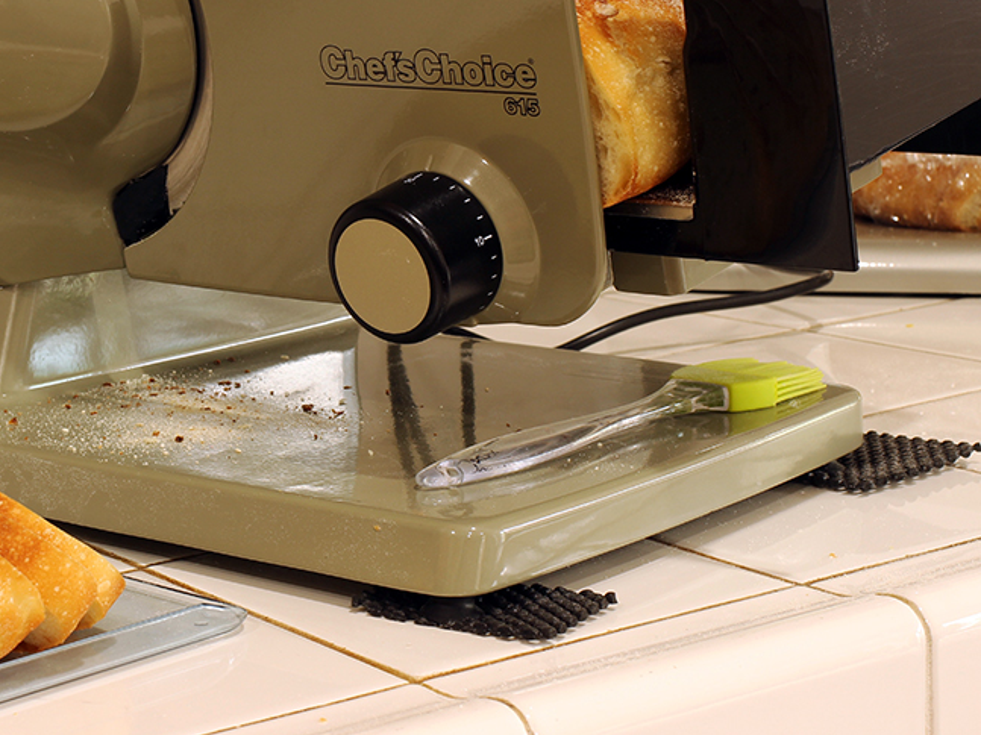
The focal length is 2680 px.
**Question:** how far away is the pastry brush at (604, 425) from the camera in this shot
**Answer:** Maybe 33.7 in.

**Question:** What's the camera depth reading for the slicer base tray at (354, 450)?
**Answer:** Roughly 34.0 in.

**Question:** Distance of the pastry brush at (604, 425) relative to the slicer base tray at (354, 450)?
**Answer:** It comes to 3.1 in.

